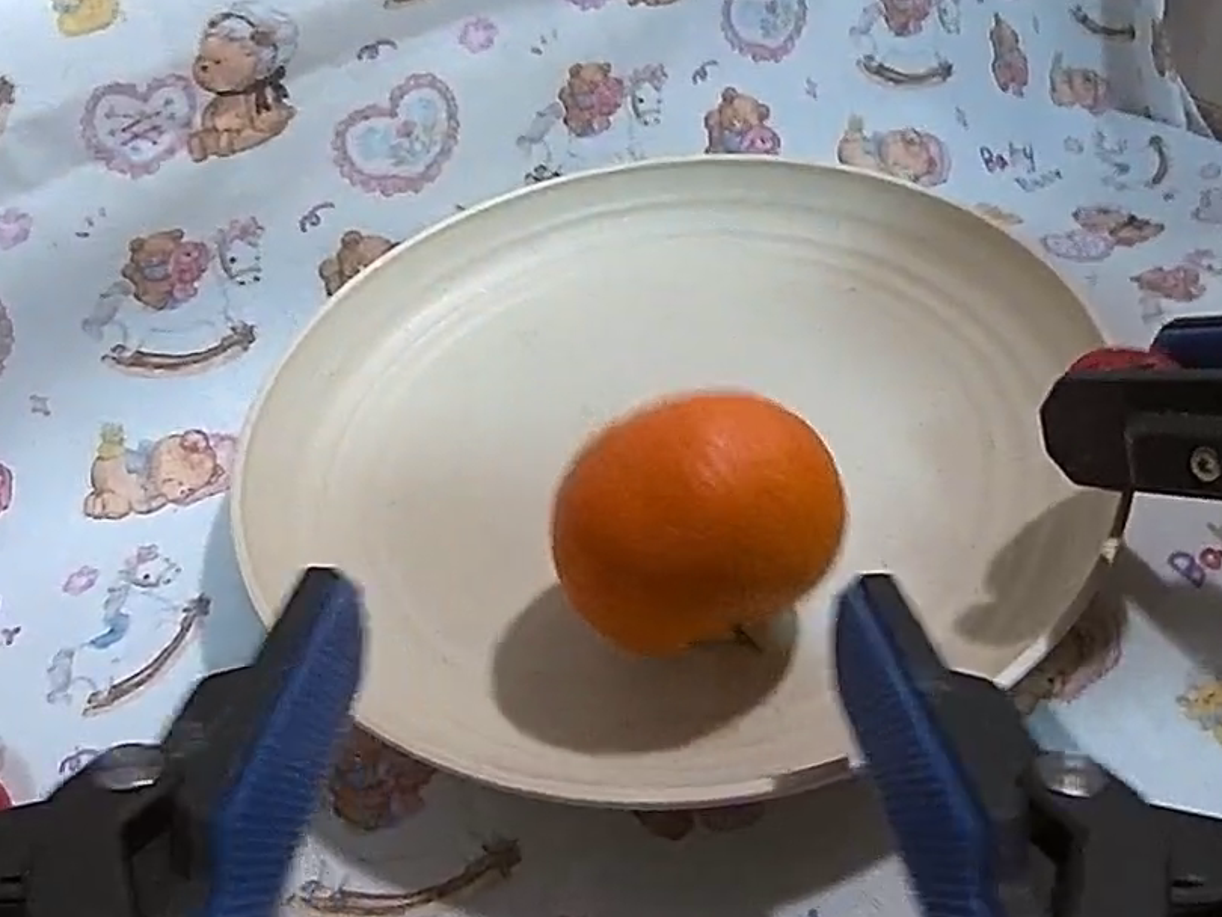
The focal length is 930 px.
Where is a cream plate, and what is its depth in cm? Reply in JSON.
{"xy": [444, 397], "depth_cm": 23.1}
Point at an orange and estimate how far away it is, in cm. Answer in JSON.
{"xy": [699, 522], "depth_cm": 13.6}
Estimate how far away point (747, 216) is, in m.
0.268
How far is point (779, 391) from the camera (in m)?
0.219
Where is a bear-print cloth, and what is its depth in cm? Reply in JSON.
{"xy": [291, 64], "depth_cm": 21.7}
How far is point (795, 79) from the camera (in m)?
0.307
